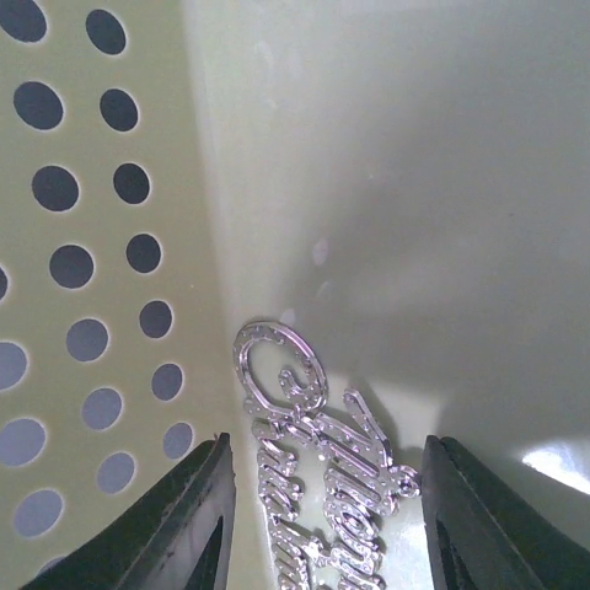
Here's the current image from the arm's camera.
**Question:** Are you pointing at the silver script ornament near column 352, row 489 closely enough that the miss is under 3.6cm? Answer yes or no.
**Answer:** yes

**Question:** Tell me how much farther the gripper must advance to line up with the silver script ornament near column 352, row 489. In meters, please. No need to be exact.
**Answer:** approximately 0.01m

